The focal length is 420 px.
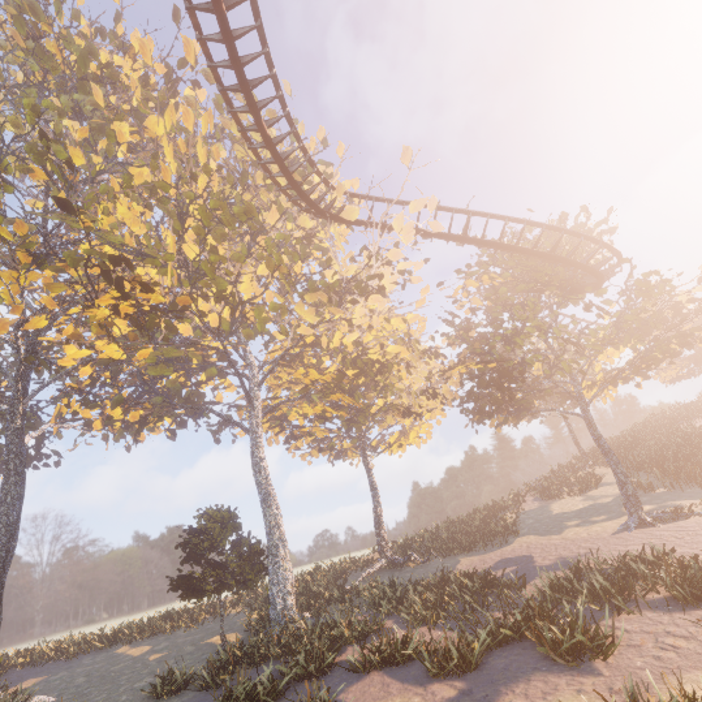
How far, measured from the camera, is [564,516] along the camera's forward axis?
94.6ft

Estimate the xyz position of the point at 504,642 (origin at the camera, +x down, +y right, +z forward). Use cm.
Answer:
(905, 471, 1270)

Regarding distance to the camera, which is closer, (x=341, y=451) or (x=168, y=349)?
(x=168, y=349)

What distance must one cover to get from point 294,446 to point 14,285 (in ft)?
72.8

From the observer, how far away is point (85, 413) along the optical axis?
74.8 ft

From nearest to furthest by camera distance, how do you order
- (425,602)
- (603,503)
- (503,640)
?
(503,640) < (425,602) < (603,503)

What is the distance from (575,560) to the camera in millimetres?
19828

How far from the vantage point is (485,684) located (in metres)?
10.5

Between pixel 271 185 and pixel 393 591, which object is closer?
pixel 393 591

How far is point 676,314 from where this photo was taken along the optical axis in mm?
25938

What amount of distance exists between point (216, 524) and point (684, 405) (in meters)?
50.1

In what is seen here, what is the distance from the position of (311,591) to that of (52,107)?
28070mm

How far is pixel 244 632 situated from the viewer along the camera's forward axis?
822 inches

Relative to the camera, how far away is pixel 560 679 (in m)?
10.1

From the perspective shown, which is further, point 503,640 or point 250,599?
point 250,599

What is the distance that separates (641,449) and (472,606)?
93.8ft

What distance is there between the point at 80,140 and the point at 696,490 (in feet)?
142

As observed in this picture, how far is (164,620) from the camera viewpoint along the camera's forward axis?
2443 cm

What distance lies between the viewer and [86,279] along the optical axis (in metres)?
20.5

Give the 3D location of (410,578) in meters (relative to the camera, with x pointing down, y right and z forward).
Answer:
(12.72, 3.26, 22.70)

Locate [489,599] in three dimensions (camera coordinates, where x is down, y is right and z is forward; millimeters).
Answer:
(10556, 5777, 17418)

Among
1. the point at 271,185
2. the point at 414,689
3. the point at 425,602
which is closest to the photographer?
the point at 414,689

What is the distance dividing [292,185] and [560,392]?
23257mm
